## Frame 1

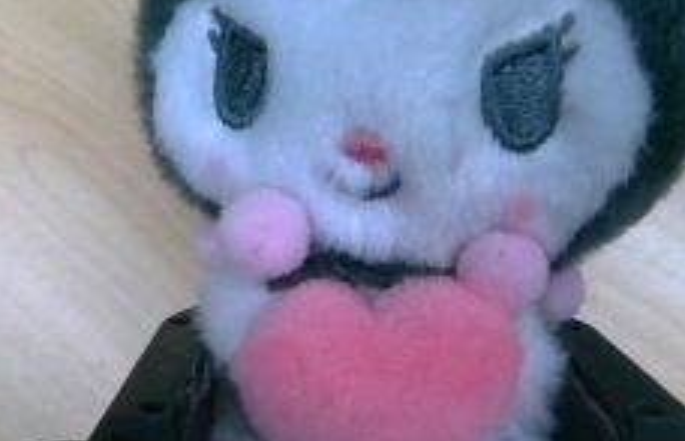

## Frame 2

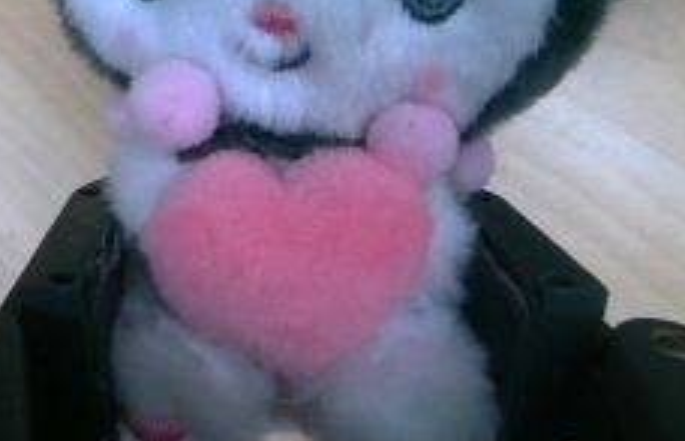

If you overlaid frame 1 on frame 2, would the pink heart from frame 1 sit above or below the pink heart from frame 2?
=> Below.
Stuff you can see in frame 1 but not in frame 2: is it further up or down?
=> Up.
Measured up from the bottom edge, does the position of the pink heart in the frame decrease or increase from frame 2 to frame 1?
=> Decrease.
